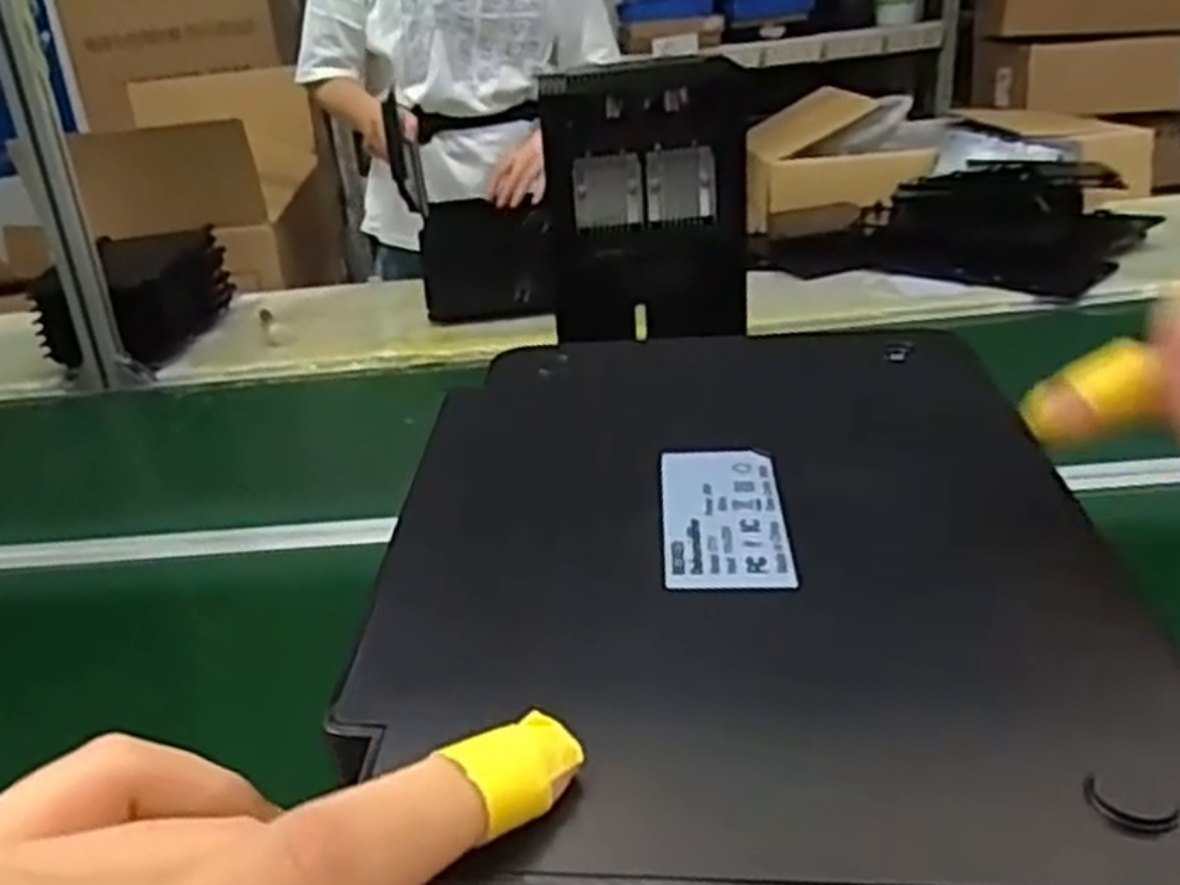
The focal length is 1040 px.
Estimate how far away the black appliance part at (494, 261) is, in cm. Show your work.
Edge pixels: (421, 259), (550, 259)
Real size: about 17.2 cm
Size in the image = 550 - 421 = 129 px
Distance = focal length * real size / size in the image = 1040 * 17.2 / 129 = 138.7 cm
